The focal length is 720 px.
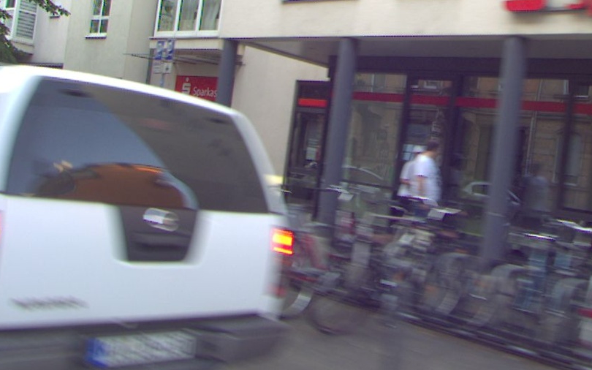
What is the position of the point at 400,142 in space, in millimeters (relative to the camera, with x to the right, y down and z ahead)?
(1926, -739, 12964)

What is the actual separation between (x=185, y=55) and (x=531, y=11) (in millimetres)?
13088

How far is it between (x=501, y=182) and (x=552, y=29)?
2.06 meters

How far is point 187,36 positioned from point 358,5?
912cm

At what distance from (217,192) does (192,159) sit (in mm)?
575

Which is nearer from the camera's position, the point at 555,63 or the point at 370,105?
the point at 555,63

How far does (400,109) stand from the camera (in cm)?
1439

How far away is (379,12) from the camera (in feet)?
36.7

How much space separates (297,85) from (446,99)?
19.6 feet

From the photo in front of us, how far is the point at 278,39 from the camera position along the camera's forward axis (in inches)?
508

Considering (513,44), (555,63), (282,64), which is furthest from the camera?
(282,64)

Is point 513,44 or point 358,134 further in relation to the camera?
point 358,134

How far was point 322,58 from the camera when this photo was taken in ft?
47.9

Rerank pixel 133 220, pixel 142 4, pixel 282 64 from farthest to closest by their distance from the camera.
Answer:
1. pixel 142 4
2. pixel 282 64
3. pixel 133 220

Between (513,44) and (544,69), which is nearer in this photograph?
(513,44)

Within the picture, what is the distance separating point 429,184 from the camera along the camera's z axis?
10.3m

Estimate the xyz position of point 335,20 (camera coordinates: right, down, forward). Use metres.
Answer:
(0.66, -2.63, 11.91)

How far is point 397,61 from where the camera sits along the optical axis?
13.1 metres

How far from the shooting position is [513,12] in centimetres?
931

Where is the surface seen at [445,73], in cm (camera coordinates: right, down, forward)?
(262, -187, 1232)

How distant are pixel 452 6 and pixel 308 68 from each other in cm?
739

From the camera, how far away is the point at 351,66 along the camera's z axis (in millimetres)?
11721

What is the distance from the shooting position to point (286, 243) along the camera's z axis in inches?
158
